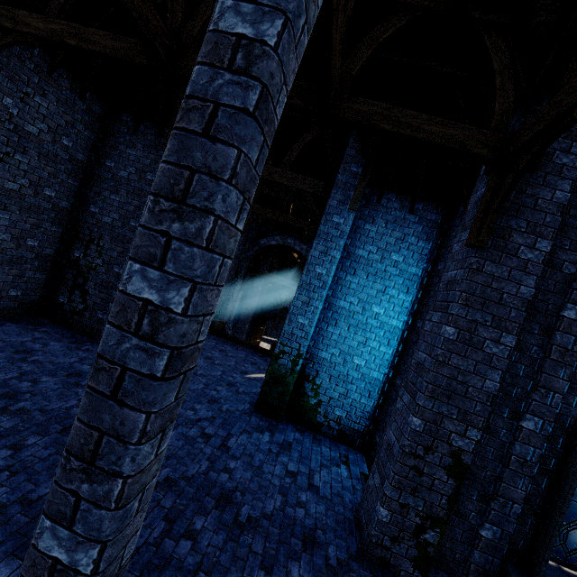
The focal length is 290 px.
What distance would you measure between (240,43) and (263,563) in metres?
5.70

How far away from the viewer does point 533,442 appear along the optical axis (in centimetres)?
475

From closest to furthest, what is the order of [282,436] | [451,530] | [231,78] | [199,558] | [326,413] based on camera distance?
[231,78] < [199,558] < [451,530] < [282,436] < [326,413]

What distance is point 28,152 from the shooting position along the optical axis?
7582 mm

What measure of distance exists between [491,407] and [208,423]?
582cm

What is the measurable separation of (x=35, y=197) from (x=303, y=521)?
34.0 feet

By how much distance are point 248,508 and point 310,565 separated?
3.99 feet

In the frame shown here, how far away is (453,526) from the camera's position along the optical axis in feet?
16.2

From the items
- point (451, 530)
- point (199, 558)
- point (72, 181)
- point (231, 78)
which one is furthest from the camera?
point (72, 181)

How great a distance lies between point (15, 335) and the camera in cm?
769

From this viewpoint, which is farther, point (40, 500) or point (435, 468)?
point (435, 468)

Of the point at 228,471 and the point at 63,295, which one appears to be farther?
the point at 63,295

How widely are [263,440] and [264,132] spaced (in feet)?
22.9

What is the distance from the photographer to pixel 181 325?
1698mm

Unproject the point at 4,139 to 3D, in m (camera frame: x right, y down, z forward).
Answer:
(-6.90, -3.62, 7.00)

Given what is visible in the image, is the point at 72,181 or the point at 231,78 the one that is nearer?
the point at 231,78

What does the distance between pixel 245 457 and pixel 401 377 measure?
4139 millimetres

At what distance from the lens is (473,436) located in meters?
4.47

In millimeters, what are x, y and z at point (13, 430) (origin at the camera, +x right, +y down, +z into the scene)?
(-4479, 2309, 4691)

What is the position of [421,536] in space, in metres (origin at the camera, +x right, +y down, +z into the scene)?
(2.09, 3.89, 4.52)

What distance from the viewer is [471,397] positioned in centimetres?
449

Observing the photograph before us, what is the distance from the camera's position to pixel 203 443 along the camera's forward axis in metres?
6.10

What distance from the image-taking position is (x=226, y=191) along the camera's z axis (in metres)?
1.69
